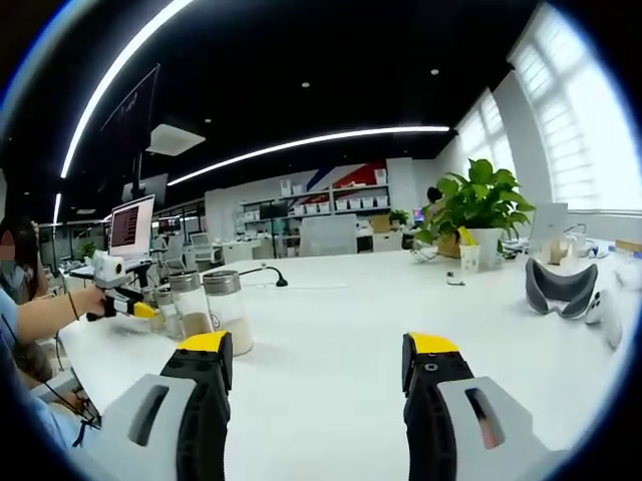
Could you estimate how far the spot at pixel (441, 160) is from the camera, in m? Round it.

4.3

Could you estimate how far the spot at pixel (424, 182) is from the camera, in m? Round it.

4.7

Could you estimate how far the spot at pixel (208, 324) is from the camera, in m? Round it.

0.3

